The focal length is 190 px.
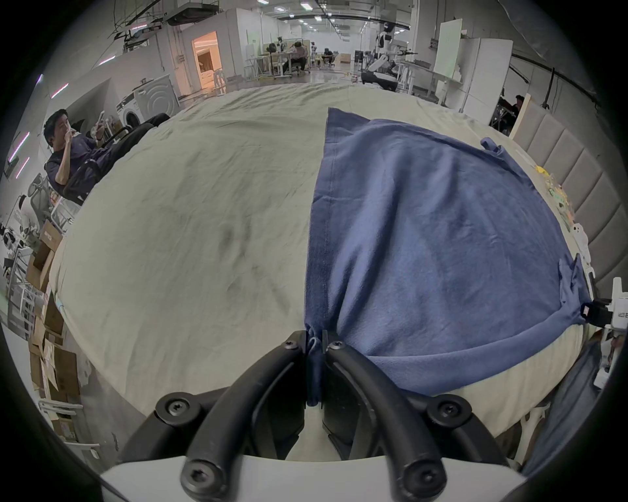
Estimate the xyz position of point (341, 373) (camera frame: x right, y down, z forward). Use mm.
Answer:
(12, 51, 68)

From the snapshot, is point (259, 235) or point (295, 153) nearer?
point (259, 235)

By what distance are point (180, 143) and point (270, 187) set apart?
14.02 inches

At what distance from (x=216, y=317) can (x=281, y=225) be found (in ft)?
0.355

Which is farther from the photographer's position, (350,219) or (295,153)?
(295,153)

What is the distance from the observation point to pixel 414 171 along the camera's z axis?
0.225 metres

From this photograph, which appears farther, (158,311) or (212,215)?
(212,215)

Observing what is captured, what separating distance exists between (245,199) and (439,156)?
1.052 feet

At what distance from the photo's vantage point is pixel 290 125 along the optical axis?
1.046ft

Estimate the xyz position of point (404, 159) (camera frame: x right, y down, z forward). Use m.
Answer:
(0.131, -0.134, 0.231)

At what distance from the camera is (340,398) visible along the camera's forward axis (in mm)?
67

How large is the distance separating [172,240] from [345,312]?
20.8 centimetres

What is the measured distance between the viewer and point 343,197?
19.7 cm

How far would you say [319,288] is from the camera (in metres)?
0.144

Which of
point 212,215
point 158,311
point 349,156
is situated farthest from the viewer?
point 349,156

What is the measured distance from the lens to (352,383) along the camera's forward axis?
2.38 inches

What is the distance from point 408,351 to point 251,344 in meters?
0.124

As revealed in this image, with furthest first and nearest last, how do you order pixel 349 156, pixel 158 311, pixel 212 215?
pixel 349 156 → pixel 212 215 → pixel 158 311

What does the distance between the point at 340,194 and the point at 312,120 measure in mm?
255

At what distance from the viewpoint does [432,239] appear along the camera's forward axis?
16.8 centimetres

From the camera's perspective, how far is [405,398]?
0.048m

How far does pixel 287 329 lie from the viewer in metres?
0.137

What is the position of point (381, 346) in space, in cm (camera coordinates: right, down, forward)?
(5.0, 7.0, 12.1)
